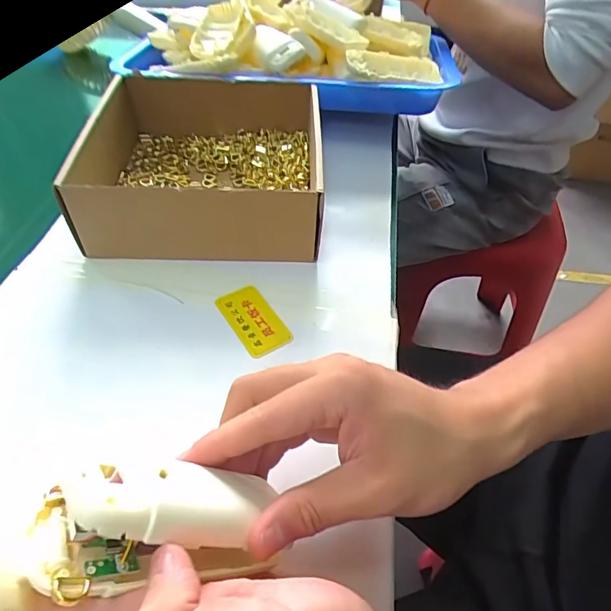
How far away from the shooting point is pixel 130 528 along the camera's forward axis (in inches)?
6.38

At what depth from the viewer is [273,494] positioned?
0.759ft

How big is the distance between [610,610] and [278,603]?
0.902 ft

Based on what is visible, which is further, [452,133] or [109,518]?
[452,133]

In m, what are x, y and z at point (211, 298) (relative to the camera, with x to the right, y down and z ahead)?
(-0.075, -0.005, 0.372)

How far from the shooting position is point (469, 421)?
228 mm

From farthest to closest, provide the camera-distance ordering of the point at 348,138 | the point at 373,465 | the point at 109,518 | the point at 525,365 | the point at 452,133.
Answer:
1. the point at 452,133
2. the point at 348,138
3. the point at 525,365
4. the point at 373,465
5. the point at 109,518

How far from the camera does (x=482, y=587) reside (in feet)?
1.236

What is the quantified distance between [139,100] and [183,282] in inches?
9.48

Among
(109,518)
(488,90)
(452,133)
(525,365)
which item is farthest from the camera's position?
(452,133)

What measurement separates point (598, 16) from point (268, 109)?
0.365 metres

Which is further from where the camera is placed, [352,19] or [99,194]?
[352,19]

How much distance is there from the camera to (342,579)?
0.249 m

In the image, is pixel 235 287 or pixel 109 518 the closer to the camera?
pixel 109 518

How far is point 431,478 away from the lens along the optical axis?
0.211 meters

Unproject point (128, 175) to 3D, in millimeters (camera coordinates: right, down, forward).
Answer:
(-180, -131, 472)

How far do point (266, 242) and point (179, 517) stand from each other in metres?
0.253

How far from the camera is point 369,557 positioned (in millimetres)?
255

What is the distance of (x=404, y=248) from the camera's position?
0.767 m

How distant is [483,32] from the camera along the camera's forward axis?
0.578 m

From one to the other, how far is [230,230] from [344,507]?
0.246m

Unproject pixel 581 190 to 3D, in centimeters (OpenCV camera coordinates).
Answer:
(91.0, -38.0, 154.1)

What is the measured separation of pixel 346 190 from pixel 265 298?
169mm
